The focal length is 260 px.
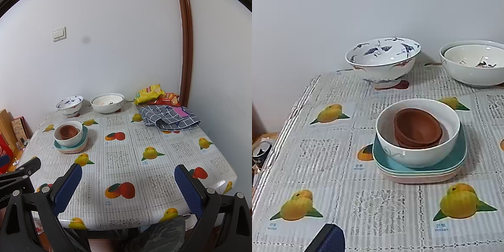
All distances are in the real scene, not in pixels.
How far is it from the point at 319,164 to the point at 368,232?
16.7 cm

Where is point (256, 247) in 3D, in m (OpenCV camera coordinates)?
(-0.191, 0.167, 0.333)

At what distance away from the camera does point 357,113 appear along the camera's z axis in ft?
1.82

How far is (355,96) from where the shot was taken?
616 millimetres

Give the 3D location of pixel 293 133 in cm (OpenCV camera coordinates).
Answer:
(-17.9, 1.2, 53.8)

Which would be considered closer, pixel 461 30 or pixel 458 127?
pixel 458 127

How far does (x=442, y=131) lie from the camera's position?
0.39 meters

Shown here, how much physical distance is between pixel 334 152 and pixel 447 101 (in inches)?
9.69

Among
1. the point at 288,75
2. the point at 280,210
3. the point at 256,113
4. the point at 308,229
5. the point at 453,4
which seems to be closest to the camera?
the point at 308,229

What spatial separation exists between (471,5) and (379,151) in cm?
48.1

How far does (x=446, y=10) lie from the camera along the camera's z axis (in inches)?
24.85

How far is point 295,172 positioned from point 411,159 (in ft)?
0.72

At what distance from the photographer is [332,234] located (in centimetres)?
10.2

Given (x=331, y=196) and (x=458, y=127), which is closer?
(x=458, y=127)

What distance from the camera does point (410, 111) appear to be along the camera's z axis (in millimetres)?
403

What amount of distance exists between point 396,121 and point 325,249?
0.29 metres

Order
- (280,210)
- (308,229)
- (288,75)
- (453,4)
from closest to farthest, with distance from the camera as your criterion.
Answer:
1. (308,229)
2. (280,210)
3. (453,4)
4. (288,75)

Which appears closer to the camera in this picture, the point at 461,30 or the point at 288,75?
the point at 461,30

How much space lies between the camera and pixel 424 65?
701 millimetres

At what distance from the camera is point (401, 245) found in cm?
30.3

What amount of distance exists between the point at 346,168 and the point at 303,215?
10.7 cm

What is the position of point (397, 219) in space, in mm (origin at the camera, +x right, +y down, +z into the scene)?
(23, 123, 334)

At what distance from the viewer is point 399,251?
0.30 metres
